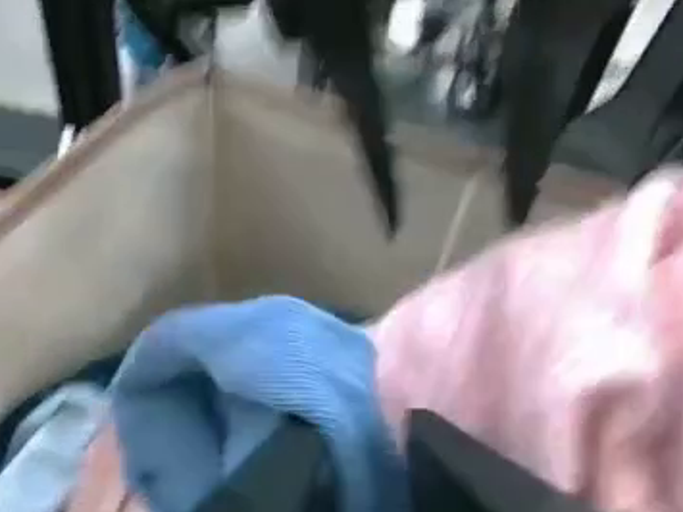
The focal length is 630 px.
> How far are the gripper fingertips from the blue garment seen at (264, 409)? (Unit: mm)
18 mm
